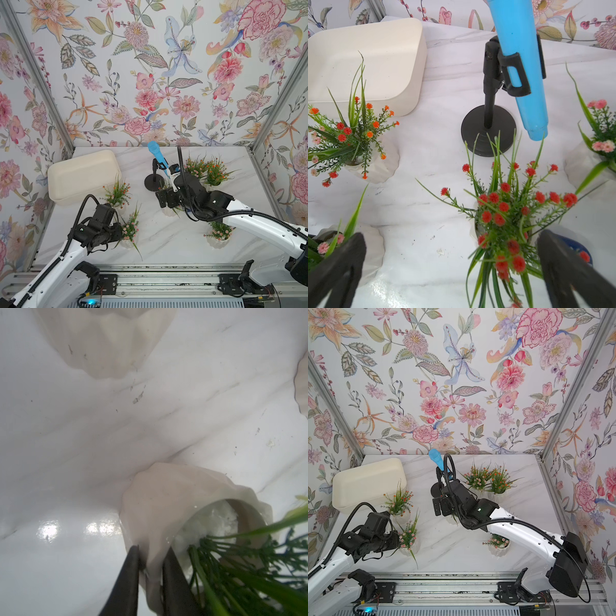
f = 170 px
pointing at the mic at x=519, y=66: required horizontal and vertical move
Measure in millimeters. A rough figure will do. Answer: right: 70, then up: 79
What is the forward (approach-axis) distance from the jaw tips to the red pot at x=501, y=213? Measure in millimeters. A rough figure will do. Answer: 53
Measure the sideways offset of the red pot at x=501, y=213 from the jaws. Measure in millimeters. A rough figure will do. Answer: right: 47
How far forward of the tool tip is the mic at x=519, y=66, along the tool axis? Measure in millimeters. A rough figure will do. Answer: 128
